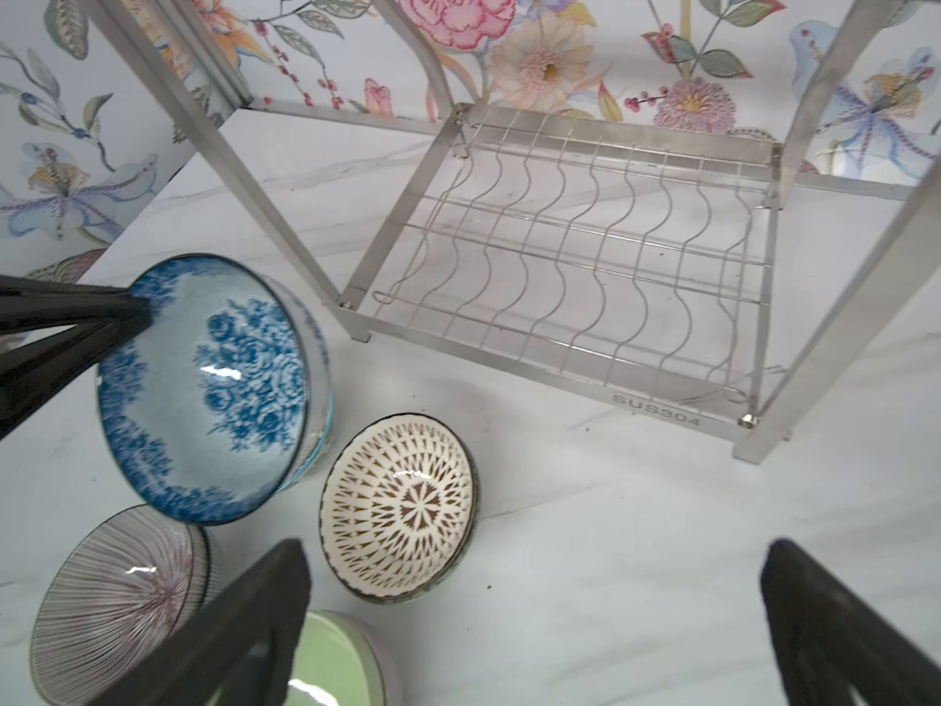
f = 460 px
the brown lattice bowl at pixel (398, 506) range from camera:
37.3 centimeters
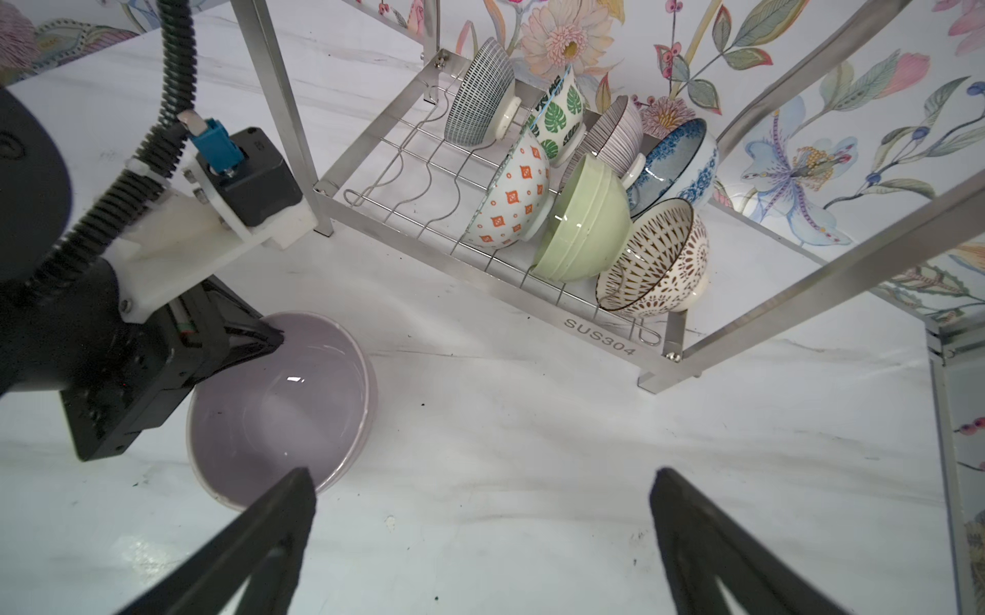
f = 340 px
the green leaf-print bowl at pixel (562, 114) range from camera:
35.0 centimeters
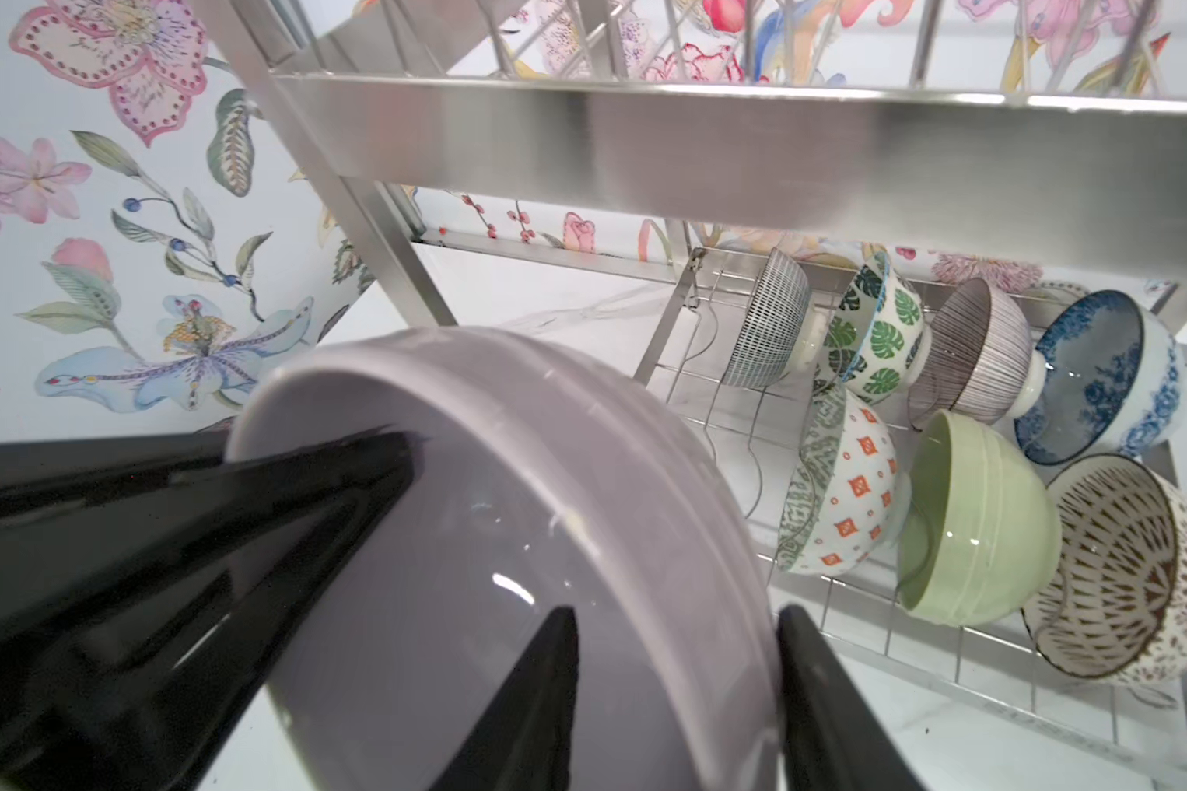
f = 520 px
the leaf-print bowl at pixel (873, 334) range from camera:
34.5 centimeters
